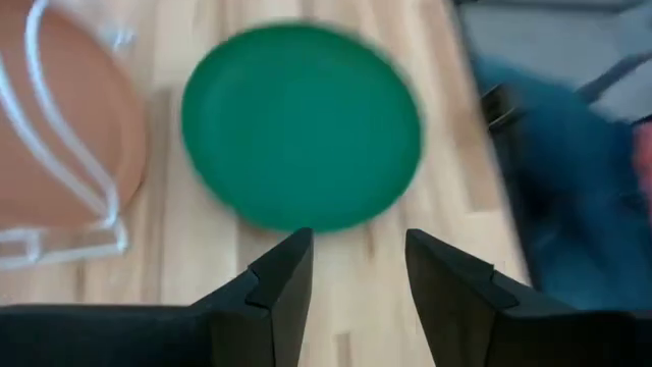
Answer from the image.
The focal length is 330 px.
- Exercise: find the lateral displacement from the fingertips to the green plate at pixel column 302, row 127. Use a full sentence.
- The sideways correction needed to align the end effector with the green plate is 4.2 centimetres left.
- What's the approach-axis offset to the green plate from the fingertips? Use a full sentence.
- To be level with the green plate, the gripper must still advance 28.1 centimetres.
